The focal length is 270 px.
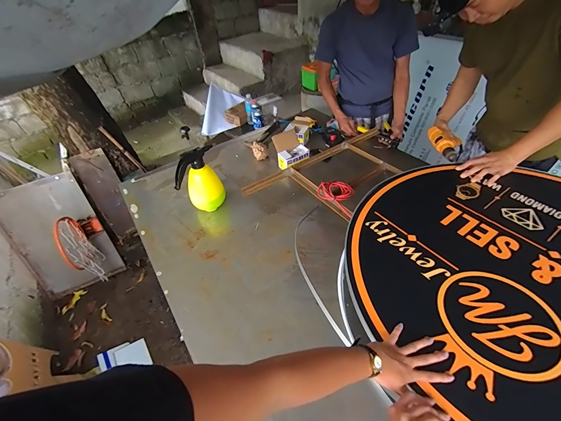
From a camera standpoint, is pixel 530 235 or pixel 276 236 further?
pixel 276 236

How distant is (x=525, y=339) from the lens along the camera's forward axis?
0.56 meters

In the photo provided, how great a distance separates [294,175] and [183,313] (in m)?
0.67

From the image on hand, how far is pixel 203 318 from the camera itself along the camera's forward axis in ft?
2.65

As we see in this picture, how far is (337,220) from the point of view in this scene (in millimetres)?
1033

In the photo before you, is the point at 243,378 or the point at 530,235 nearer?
the point at 243,378

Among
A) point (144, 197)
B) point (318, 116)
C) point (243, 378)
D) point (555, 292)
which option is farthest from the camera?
point (318, 116)

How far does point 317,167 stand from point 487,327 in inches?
36.05

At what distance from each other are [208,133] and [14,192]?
4.119 ft

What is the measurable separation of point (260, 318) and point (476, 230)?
0.67 meters

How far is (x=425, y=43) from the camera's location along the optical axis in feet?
6.34

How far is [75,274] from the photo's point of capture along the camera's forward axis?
189.2 cm

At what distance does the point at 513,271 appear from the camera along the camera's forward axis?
0.68 metres

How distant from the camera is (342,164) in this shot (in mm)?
1298

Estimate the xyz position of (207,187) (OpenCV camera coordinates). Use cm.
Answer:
(-29.0, -9.1, 107.5)

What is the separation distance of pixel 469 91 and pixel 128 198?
165.5 cm

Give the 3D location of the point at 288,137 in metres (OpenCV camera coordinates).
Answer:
(0.040, -0.350, 1.303)

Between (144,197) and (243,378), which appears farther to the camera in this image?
(144,197)

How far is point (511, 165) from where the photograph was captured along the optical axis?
36.45 inches

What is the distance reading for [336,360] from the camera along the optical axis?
406 millimetres

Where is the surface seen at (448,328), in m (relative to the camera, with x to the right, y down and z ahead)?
(0.363, 0.255, 0.587)

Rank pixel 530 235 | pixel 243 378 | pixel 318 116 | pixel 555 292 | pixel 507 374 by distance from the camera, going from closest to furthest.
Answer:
pixel 243 378
pixel 507 374
pixel 555 292
pixel 530 235
pixel 318 116

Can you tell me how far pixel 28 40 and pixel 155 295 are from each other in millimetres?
1676
